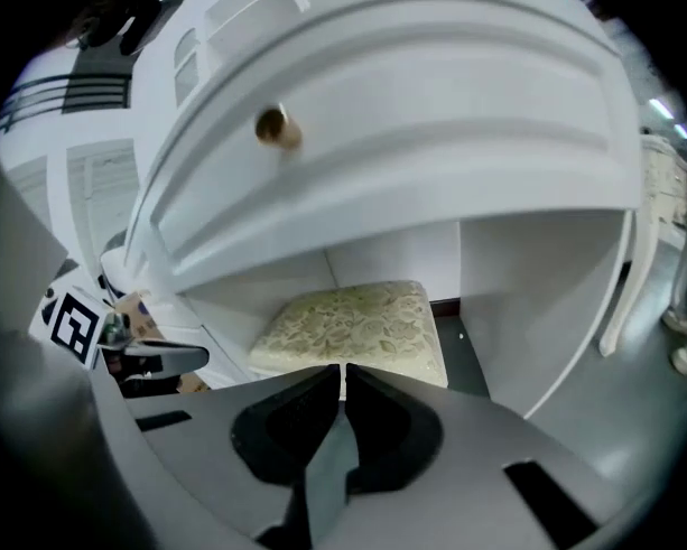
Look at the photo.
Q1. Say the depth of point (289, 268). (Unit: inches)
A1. about 21.1 in

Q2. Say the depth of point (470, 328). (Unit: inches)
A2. about 23.1 in

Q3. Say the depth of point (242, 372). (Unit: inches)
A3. about 12.7 in

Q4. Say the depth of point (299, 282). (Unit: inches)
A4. about 22.6 in

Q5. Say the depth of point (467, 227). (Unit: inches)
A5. about 19.5 in

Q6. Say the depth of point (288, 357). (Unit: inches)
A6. about 10.3 in

